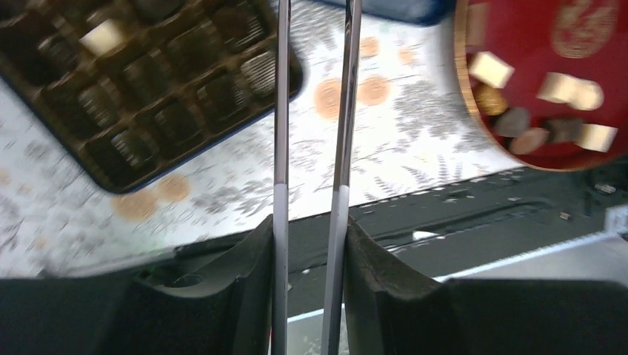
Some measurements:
Operator: The surface at x=35, y=274 is how far from the camera in centimeters? Just the number.
Robot: 30.9
Operator: The surface at x=492, y=246 is how far from the camera in centimeters? Just the number.
Robot: 39.0
Operator: The surface at x=580, y=192 is how far from the camera in centimeters? Just the number.
Robot: 38.8
Operator: The surface at x=335, y=115 is how far from the camera in centimeters? Just the number.
Robot: 30.8
Operator: The surface at x=275, y=325 is how far from the camera in centimeters? Just the number.
Robot: 11.3
Operator: The surface at x=215, y=205 is how far from the camera in centimeters? Just the number.
Robot: 31.7
Operator: how far away is the surface at x=506, y=176 from the camera in this shot
Report lengths in centimeters. Just the number.
Robot: 36.3
Operator: how far apart the surface at x=580, y=192 and the surface at x=275, y=325
Report lengths in centimeters. Just the number.
Robot: 43.9
